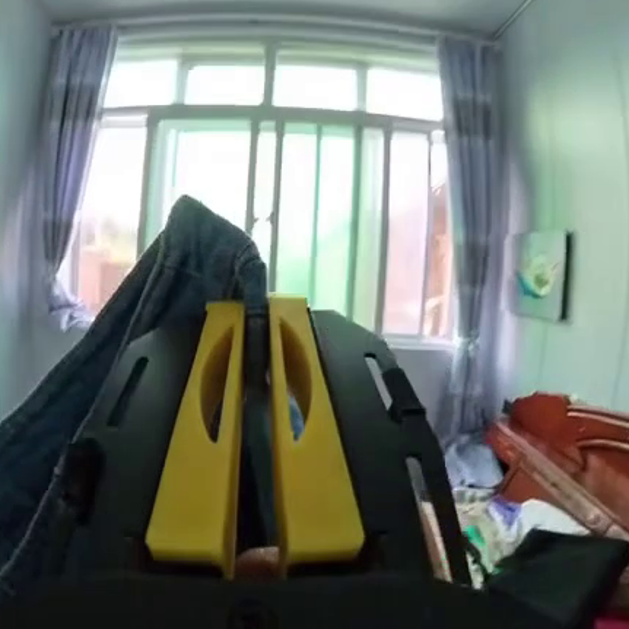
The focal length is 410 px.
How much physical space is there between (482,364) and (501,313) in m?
0.369

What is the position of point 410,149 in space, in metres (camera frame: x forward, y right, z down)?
(2.830, 0.725, -1.187)

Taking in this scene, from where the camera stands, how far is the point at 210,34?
8.849ft

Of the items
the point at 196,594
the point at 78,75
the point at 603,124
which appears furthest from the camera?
the point at 78,75

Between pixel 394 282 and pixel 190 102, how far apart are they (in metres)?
2.060

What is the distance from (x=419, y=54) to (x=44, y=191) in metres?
3.064

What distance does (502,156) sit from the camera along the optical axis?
264.0 cm

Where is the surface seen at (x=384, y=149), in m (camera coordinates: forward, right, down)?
(2.847, 0.534, -1.190)

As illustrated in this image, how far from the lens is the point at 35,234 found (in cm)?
266.7

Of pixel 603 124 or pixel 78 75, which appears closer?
pixel 603 124

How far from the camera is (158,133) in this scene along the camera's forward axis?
2.821m

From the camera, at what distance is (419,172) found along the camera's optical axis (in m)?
2.842

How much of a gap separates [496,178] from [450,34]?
1.161 meters

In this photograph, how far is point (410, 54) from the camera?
106.70 inches

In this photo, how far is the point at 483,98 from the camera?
2.626 metres

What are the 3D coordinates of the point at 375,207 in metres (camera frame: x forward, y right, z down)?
(2.883, 0.451, -0.757)

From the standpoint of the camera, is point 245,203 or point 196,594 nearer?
point 196,594

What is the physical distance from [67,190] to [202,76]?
1377 millimetres

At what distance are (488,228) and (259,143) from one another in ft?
5.692

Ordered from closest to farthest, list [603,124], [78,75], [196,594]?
[196,594] → [603,124] → [78,75]

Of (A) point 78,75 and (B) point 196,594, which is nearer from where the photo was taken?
(B) point 196,594

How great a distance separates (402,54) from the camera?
2.717 meters

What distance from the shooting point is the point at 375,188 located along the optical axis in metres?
2.871
